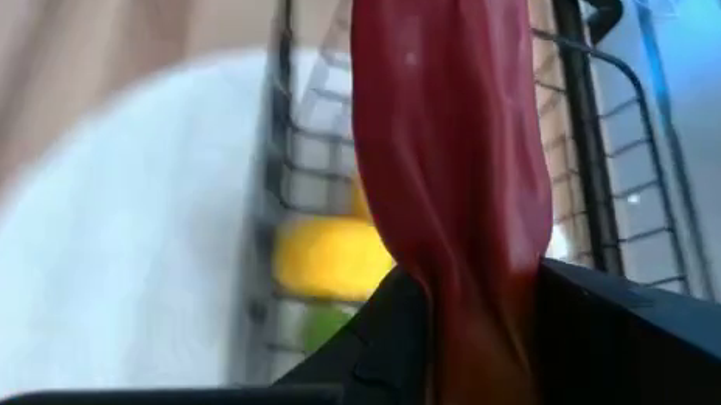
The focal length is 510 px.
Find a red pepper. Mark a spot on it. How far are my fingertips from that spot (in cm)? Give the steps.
Where the fingertips would meet: pixel (475, 283), depth ≈ 10.9 cm
Red pepper: pixel (452, 149), depth ≈ 9.1 cm
Forward = object depth − fingertip depth = 9.1 − 10.9 = -1.8 cm
Right of the fingertips ≈ -0.6 cm
Down from the fingertips ≈ -2.7 cm
Distance = √(forward² + right² + down²) = √((-1.8)² + (-0.6)² + (-2.7)²) = 3.3 cm
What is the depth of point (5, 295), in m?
0.243
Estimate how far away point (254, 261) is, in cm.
30.1
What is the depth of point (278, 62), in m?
0.362
